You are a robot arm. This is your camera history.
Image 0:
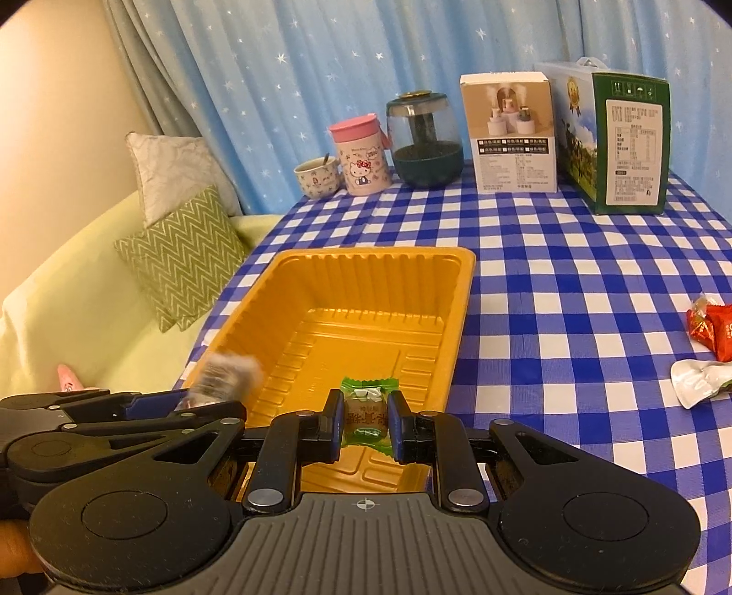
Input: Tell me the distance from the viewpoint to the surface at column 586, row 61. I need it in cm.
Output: 33.7
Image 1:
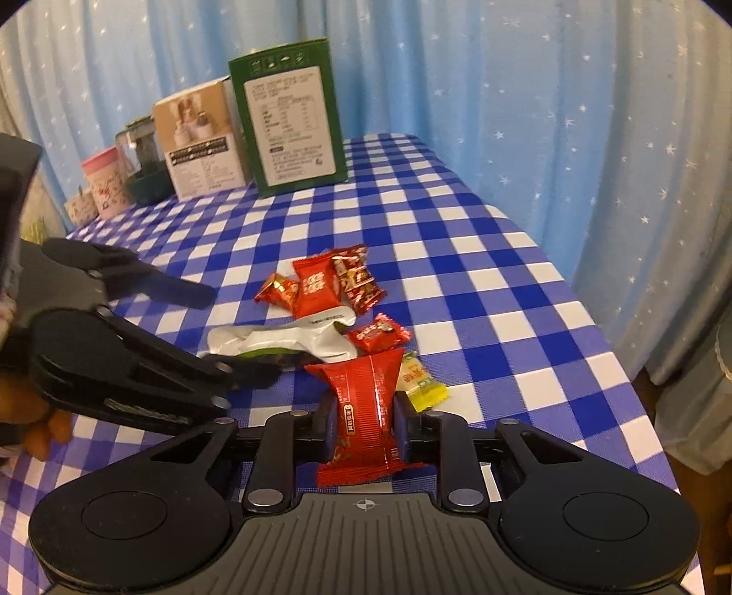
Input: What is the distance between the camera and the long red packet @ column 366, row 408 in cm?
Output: 13.2
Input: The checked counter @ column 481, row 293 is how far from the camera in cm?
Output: 26.1
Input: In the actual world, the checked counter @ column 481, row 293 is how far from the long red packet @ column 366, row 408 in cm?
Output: 16.7
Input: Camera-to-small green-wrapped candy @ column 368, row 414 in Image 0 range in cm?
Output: 13.1
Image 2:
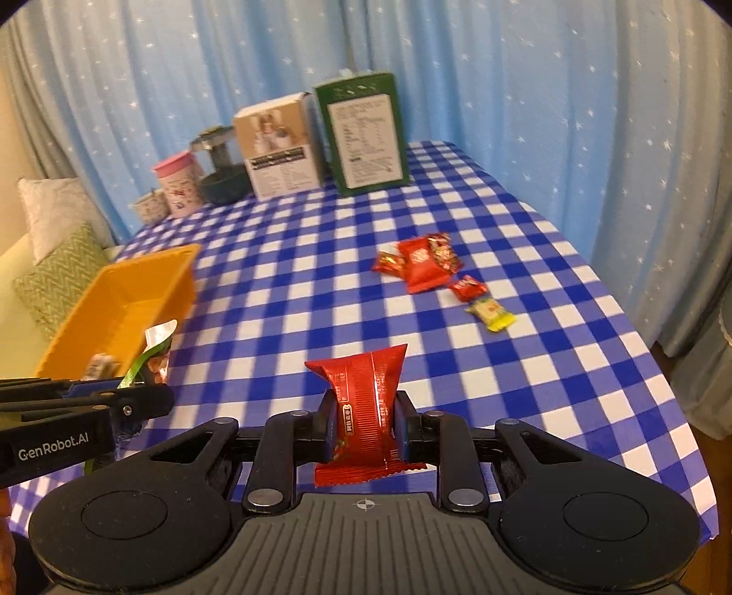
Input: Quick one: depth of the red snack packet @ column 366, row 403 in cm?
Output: 13.3
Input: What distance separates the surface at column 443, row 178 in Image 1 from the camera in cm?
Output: 42.1
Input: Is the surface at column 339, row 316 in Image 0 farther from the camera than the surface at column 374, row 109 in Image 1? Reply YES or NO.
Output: NO
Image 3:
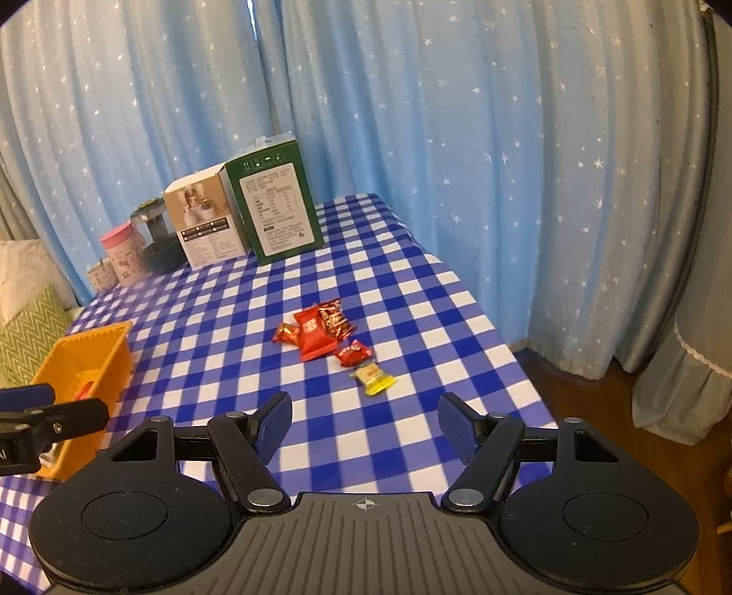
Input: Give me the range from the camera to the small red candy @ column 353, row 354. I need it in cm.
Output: 37.4
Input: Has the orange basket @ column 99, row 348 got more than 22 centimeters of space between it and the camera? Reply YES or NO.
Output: YES
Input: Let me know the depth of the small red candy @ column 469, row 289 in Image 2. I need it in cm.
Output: 33.7
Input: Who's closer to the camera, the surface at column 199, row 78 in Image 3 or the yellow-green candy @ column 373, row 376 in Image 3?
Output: yellow-green candy @ column 373, row 376 in Image 3
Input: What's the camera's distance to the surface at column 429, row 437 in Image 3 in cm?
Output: 29.1
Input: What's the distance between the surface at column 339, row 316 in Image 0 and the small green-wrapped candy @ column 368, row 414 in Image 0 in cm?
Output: 25.0
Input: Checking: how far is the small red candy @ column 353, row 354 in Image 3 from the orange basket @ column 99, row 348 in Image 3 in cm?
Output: 43.2
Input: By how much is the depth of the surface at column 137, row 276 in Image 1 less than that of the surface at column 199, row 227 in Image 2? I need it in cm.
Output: 44.6
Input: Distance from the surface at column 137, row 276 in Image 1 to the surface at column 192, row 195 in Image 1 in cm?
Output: 41.1
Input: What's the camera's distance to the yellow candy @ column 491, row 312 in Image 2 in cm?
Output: 31.5
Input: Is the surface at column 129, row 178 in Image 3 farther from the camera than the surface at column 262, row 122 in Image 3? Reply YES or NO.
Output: YES
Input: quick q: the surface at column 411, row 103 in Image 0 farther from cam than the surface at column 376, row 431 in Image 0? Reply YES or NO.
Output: YES
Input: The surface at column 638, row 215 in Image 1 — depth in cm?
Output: 62.0
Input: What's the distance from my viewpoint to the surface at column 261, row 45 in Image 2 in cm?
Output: 67.2
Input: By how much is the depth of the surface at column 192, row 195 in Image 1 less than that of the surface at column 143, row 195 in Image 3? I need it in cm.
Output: 38.0
